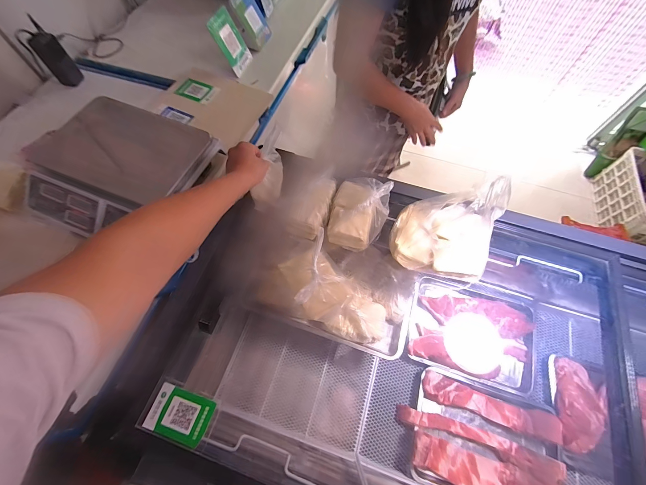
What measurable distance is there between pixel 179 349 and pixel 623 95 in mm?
2894

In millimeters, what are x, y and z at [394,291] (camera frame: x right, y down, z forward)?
(208, 141, 817)

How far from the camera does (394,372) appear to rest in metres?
0.91

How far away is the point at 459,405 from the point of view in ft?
2.84

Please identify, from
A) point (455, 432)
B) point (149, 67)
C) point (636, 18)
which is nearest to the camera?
point (455, 432)

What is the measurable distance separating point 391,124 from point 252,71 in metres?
0.53

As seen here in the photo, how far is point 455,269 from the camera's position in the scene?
0.68 meters

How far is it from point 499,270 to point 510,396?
0.39 metres

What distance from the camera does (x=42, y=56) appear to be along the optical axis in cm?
84.6

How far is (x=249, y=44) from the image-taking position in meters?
0.95

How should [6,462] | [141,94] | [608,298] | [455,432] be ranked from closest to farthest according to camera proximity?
[6,462], [608,298], [455,432], [141,94]

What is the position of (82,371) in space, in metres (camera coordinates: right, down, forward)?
(-0.176, 0.094, 0.206)

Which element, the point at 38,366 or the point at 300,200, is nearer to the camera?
the point at 38,366

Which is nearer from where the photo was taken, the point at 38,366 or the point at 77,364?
the point at 38,366

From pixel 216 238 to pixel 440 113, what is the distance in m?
0.83

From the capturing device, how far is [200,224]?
407 mm

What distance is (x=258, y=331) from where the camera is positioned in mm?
1024

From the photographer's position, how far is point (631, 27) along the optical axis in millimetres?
1581

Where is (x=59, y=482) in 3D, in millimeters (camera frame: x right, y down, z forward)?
(-458, 416, 491)

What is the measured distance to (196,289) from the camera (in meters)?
0.66

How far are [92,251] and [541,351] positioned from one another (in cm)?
122.4

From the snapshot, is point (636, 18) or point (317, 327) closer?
point (317, 327)

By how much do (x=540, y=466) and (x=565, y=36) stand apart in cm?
225.9
